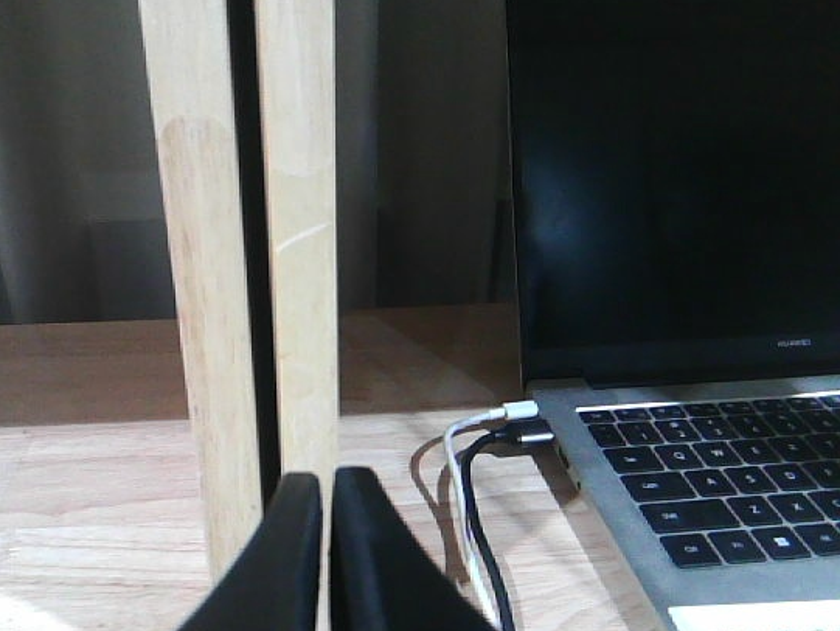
left or right the laptop at pixel (719,456): right
the laptop at pixel (719,456) z distance from camera: 36cm
